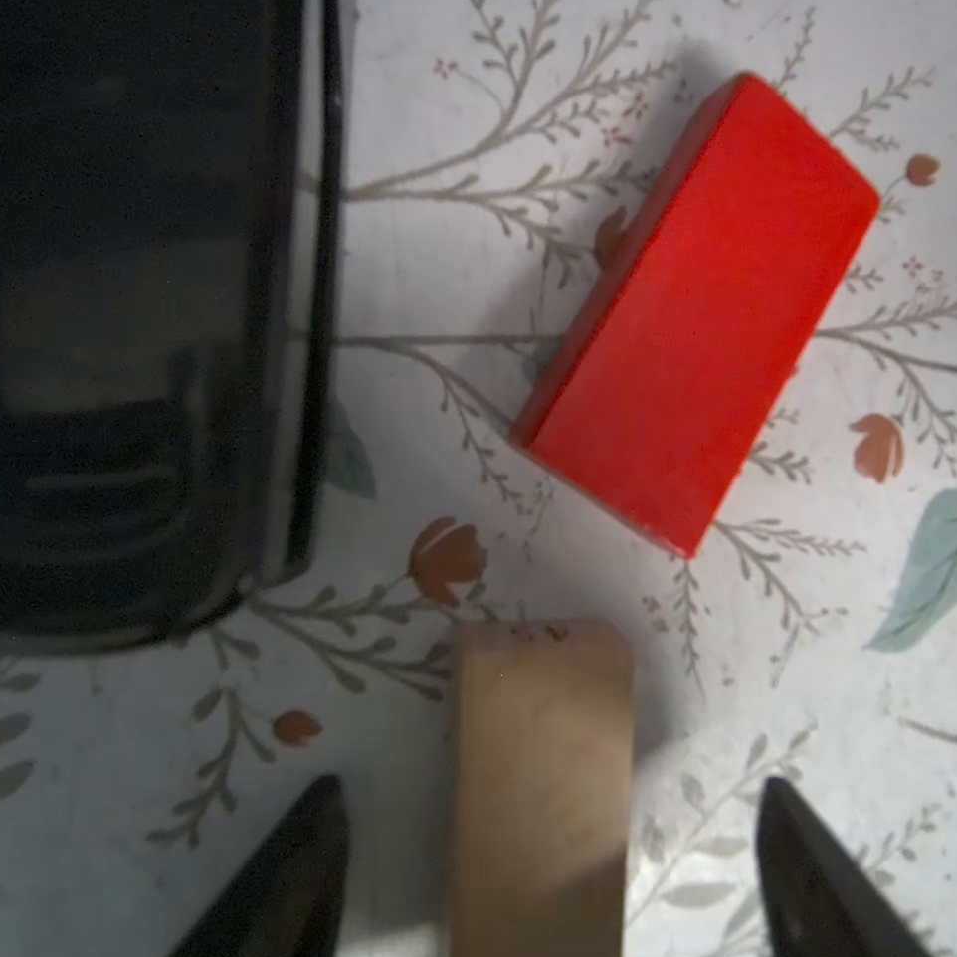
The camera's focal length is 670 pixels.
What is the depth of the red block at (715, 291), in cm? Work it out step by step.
Physical size ≈ 5.9 cm
Edges: (598, 501), (808, 125)
Size in the image = √((808 − 598)² + (501 − 125)²) = 431 px
Depth = focal length × physical size / size in the image = 670 × 5.9 / 431 = 9.2 cm
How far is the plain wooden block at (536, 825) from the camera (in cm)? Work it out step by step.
Physical size ≈ 2.4 cm
Edges: (453, 824), (627, 828)
Size in the image = √((627 − 453)² + (828 − 824)²) = 174 px
Depth = focal length × physical size / size in the image = 670 × 2.4 / 174 = 9.2 cm
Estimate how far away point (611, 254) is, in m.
0.10
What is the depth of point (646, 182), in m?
0.11
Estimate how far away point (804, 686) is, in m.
0.12
